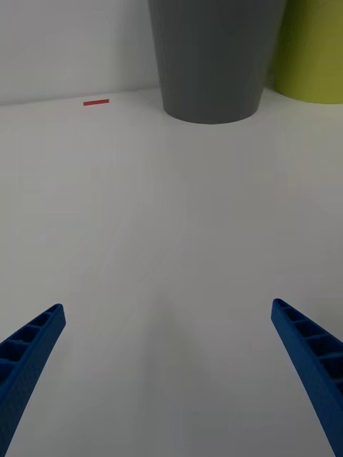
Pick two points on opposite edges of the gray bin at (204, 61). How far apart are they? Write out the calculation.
True size ≈ 15.6 cm
Edges: (157, 61), (269, 61)
Size in the image = 269 - 157 = 112 px
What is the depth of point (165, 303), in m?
0.199
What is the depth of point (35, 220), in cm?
27.3
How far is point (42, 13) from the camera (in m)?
0.435
